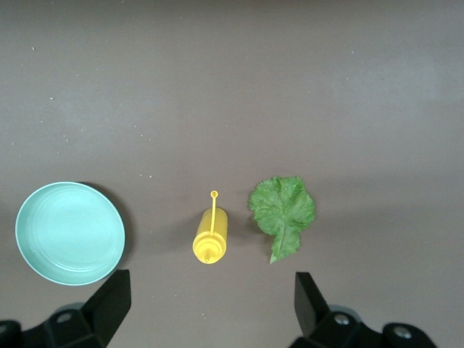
State the distance between the gripper fingertips and the leaf. Report lengths in cm. Answer: 37.3
